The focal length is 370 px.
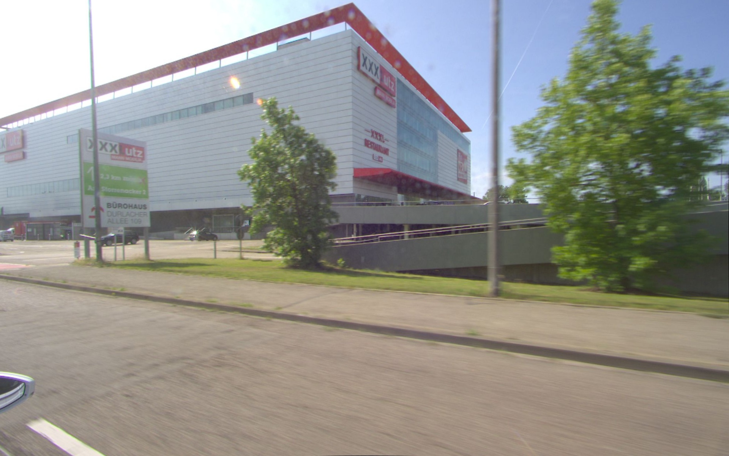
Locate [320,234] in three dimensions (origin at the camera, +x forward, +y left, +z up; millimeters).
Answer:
(16902, 2006, 35)

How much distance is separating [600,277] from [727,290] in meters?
4.48

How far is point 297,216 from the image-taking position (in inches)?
620

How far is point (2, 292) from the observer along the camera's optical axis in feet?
31.8

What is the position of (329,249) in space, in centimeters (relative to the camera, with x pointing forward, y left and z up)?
(1725, 162, -66)

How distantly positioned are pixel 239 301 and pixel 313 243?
8.07m

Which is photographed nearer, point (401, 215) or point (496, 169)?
point (496, 169)

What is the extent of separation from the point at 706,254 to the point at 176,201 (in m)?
64.3

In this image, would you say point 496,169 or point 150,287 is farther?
point 150,287

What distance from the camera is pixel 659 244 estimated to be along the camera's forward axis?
32.0ft

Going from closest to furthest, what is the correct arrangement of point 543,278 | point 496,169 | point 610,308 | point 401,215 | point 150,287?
point 610,308 < point 496,169 < point 150,287 < point 543,278 < point 401,215

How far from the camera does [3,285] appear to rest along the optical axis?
35.5 feet

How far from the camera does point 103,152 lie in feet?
56.6

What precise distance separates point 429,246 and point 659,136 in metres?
8.33

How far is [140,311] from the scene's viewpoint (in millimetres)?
7149

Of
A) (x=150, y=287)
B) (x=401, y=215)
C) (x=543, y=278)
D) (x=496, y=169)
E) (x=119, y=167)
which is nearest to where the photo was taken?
(x=496, y=169)

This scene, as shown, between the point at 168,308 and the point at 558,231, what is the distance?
1040cm

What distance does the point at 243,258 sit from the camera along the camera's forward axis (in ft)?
63.6

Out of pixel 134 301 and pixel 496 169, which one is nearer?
pixel 496 169

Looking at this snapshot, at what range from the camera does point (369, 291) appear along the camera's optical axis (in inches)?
335

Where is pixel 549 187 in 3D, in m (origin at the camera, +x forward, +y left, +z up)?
(11.54, -5.71, 1.42)

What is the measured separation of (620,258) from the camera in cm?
1048

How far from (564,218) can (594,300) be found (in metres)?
4.42
